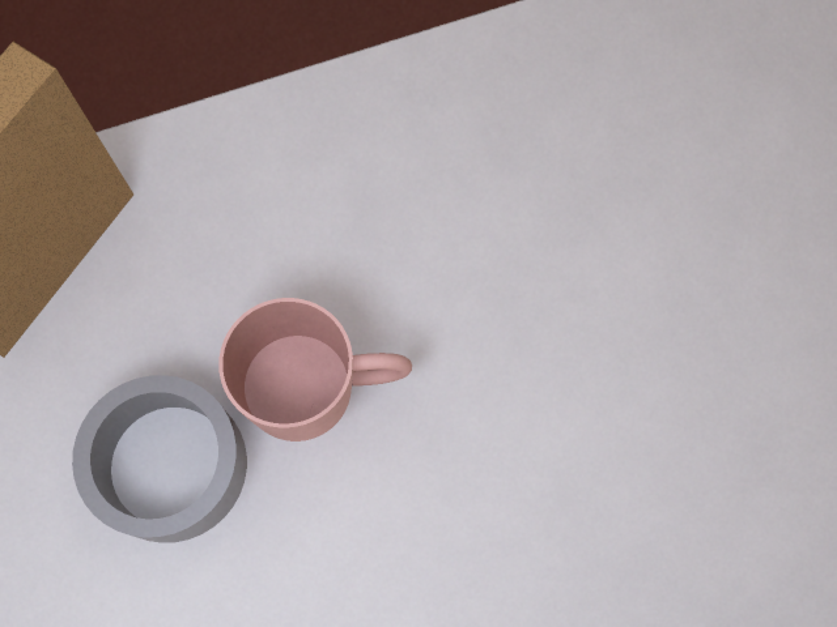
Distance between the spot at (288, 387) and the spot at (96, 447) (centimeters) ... 12.4
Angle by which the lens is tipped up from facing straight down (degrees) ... 16
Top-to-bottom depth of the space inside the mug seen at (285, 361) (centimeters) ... 6.7
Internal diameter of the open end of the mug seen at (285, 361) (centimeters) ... 7.4
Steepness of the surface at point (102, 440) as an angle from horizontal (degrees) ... 90
